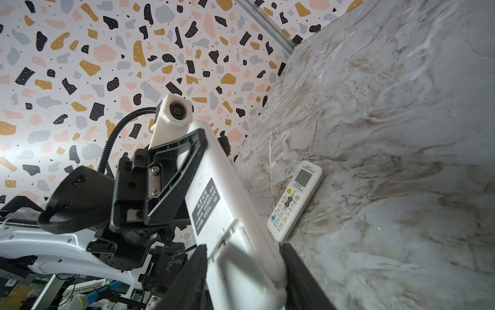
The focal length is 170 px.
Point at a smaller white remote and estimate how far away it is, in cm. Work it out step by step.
Position in the image: (306, 179)
Endpoints: (282, 194), (304, 207)
Size in pixels = sqrt((304 - 282)^2 + (207 - 194)^2) = 26 px
Actual size: about 4.5 cm
Depth = focal length * actual size / size in pixels = 170 * 4.5 / 26 = 29.4 cm
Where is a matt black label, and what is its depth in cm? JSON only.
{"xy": [210, 197], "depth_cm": 11.2}
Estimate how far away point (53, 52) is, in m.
0.529
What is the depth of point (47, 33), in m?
0.518
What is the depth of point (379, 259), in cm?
17.9
